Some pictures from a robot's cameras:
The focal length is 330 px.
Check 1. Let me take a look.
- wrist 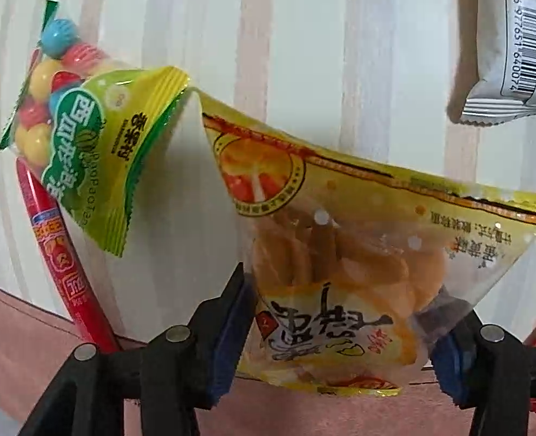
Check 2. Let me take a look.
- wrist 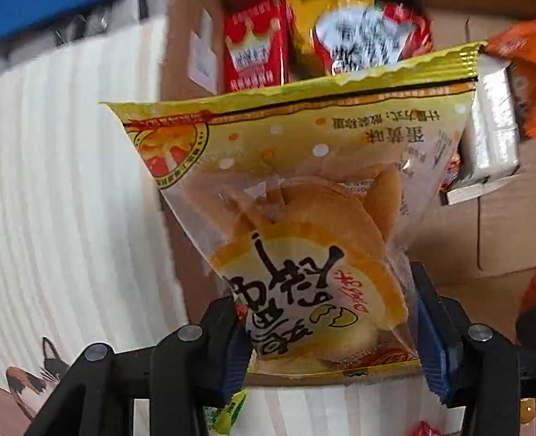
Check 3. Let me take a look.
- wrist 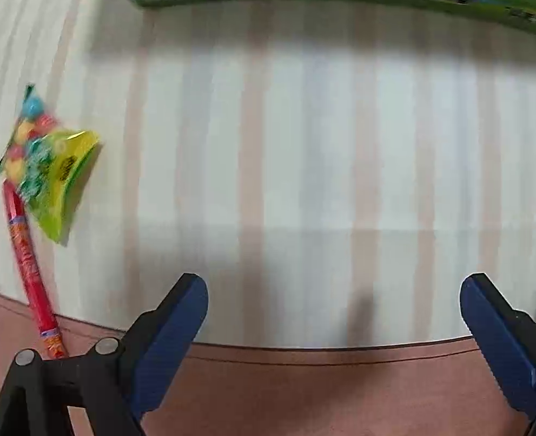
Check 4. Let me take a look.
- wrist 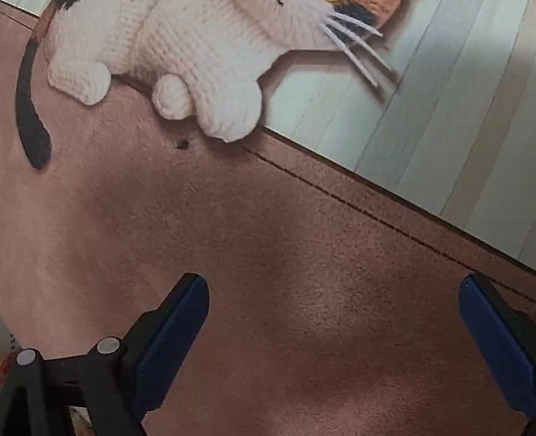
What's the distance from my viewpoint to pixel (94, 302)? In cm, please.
19.1 cm
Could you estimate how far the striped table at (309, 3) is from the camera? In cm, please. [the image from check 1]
12.2 cm
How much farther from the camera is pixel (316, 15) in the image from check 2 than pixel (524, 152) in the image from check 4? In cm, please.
6.3 cm
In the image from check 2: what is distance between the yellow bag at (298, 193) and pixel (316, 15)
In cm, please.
15.9 cm
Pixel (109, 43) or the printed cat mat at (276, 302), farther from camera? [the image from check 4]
Pixel (109, 43)
